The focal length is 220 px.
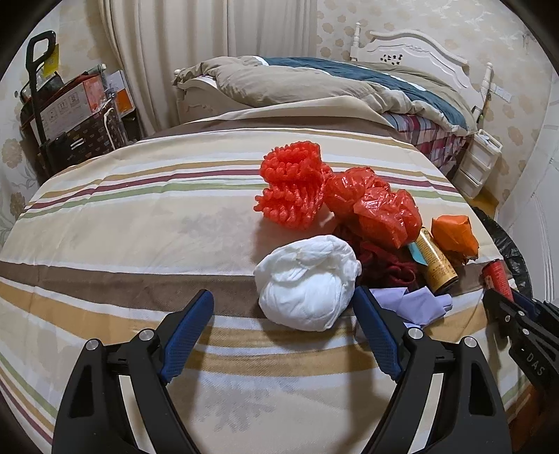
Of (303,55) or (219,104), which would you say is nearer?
(219,104)

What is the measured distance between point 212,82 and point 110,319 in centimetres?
82.7

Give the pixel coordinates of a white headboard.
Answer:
(415, 48)

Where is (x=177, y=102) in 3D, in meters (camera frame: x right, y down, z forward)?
(-0.788, -1.008, 1.267)

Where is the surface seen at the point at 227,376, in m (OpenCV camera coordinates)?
(-0.029, 0.078, 0.095)

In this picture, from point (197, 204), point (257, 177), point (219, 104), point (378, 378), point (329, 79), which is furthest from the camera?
point (219, 104)

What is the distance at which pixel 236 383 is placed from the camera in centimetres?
9.3

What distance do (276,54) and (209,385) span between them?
7.817 ft

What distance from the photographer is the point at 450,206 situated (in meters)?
0.194

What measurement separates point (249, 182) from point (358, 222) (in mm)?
118

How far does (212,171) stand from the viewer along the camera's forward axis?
8.42 inches

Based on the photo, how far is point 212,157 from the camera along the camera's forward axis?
0.768 ft

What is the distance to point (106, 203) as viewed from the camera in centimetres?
18.3

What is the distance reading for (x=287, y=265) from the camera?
10.4 centimetres

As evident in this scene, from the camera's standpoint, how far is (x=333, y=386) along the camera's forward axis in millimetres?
93

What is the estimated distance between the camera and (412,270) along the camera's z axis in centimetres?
11.4

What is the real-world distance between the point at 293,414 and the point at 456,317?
0.133m

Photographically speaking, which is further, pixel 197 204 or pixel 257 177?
pixel 257 177
